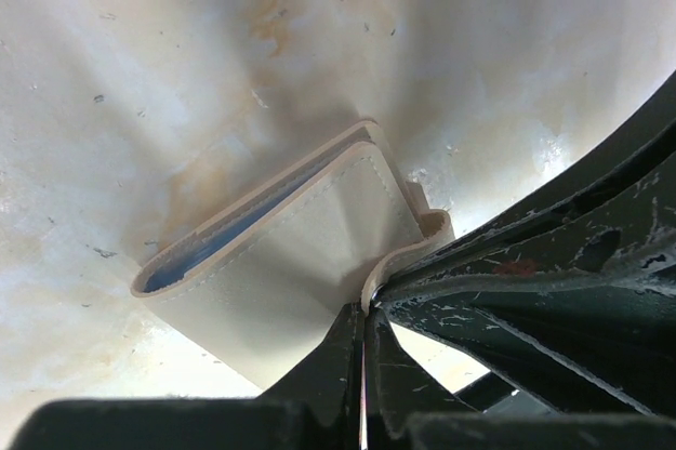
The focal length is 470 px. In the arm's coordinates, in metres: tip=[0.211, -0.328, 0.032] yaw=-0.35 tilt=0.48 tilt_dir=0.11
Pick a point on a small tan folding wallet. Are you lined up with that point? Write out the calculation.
Small tan folding wallet: pixel (295, 253)
Spot straight below the gripper: (338, 283)
Offset right in the picture ≈ -0.018 m
Offset up in the picture ≈ 0.032 m
Picture right, in the arm's axes = (cos(yaw), sin(yaw)) = (cos(-0.35), sin(-0.35)) = (0.939, -0.343)
Picture up, in the arm's axes = (-sin(yaw), cos(yaw)) = (0.343, 0.939)
Move = offset right · picture right + offset up · picture up = -0.018 · (0.939, -0.343) + 0.032 · (0.343, 0.939) = (-0.006, 0.036) m
Target = tip + move = (0.211, -0.328) + (-0.006, 0.036) = (0.205, -0.292) m
Length of the move = √((-0.006)² + 0.036²) = 0.036 m
Lined up (within 0.02 m)? 0.036 ≥ 0.02, so no
